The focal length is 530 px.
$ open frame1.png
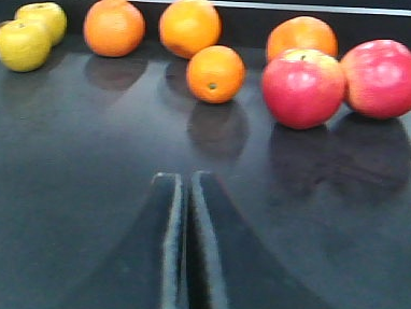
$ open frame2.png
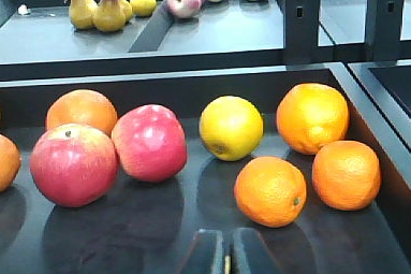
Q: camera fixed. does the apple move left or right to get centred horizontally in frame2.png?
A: Right.
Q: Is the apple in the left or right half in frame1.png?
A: Right.
